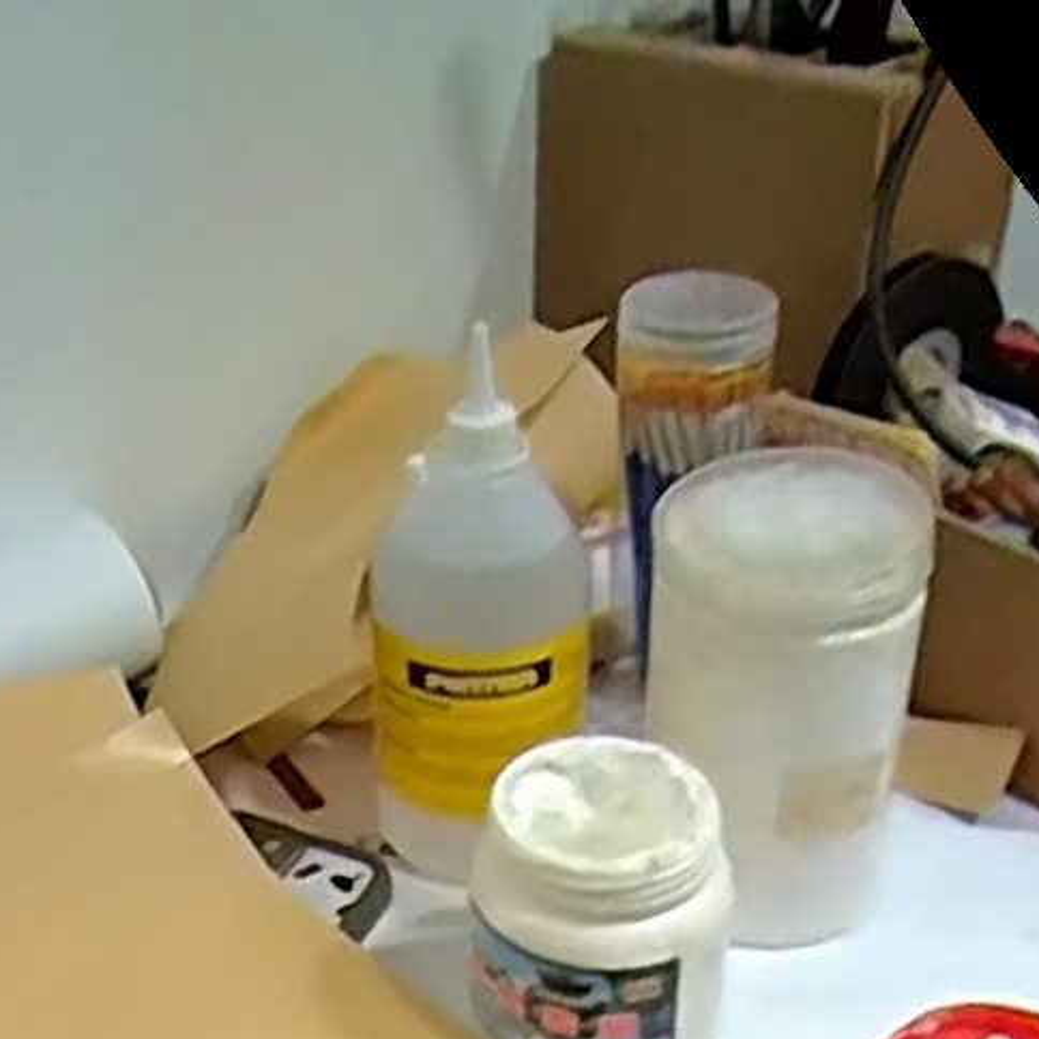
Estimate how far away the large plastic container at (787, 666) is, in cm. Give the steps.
Opposite edges: (797, 446), (775, 949)
Real size ≈ 16.8 cm
Apparent size = √((797 - 775)² + (949 - 446)²) = 503 px
Focal length ≈ 1620 px
Depth = focal length · real size / apparent size = 1620 · 16.8 / 503 = 54.1 cm
